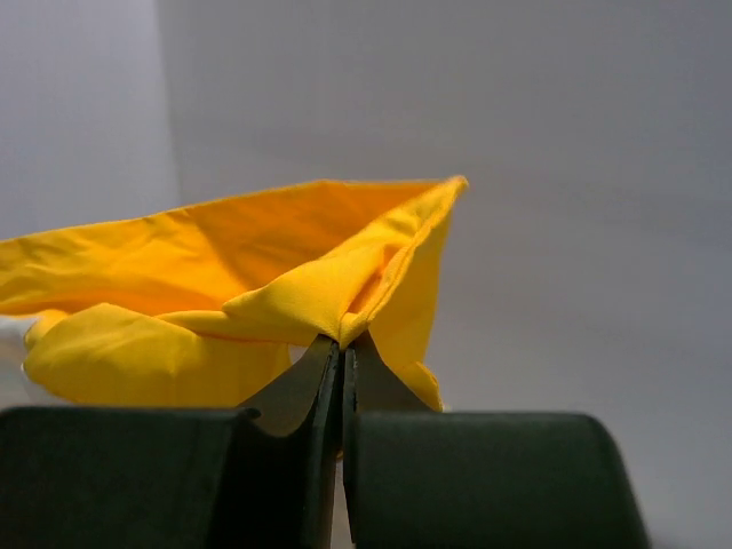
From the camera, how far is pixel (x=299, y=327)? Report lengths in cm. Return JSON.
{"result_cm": 13.6}

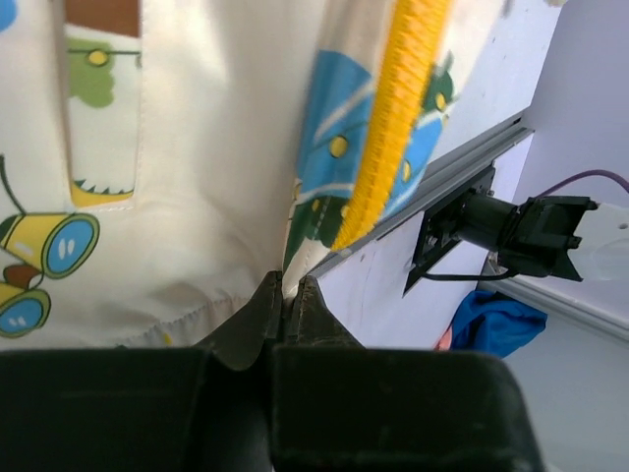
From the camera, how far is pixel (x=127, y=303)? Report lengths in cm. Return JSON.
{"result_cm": 18.1}

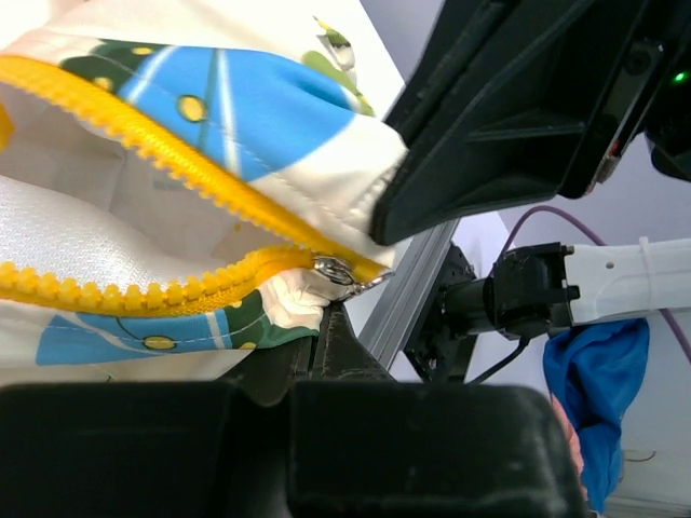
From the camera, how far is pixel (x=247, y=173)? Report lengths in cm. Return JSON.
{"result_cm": 9.2}

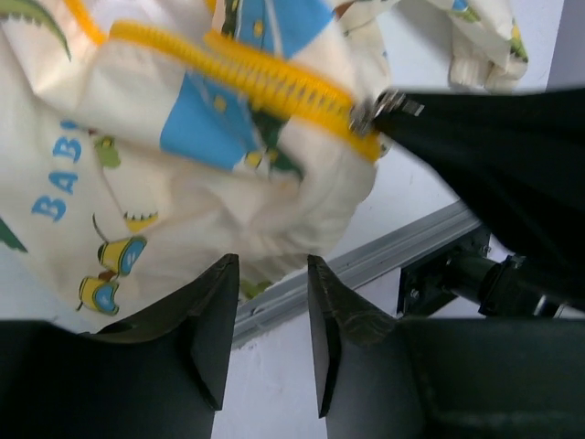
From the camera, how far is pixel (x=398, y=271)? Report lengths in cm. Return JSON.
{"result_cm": 44.4}

